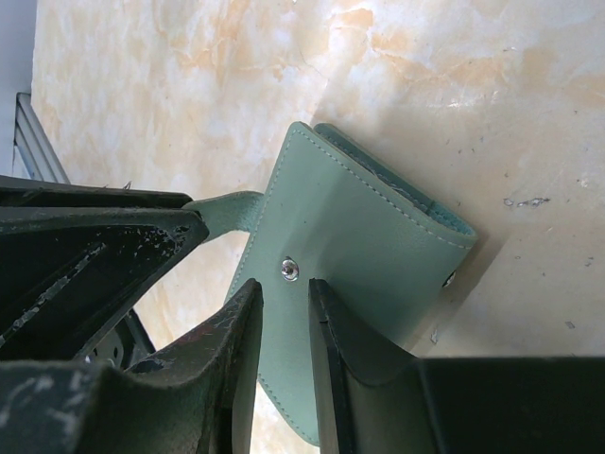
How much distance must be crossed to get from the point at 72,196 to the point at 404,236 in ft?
0.378

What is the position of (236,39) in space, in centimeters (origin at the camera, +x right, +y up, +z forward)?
(-3.2, 9.1, 19.7)

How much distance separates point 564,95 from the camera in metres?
0.105

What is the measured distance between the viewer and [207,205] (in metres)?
0.159

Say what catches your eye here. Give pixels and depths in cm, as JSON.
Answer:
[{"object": "metal snap stud", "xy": [289, 270], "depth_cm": 15.9}]

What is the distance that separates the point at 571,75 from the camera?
0.339ft

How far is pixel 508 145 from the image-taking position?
0.115 m

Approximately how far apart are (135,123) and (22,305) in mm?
185

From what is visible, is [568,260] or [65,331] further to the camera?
[65,331]

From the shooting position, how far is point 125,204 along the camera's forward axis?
0.151m

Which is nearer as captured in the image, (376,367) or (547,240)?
(376,367)

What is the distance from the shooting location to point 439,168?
130 millimetres

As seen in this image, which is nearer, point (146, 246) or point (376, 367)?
point (376, 367)

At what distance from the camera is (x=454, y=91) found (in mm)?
125

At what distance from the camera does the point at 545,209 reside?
11.0cm

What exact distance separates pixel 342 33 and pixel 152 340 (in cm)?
24.8

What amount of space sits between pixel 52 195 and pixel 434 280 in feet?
0.429

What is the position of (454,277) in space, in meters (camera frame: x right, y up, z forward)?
(0.048, -0.016, 0.129)
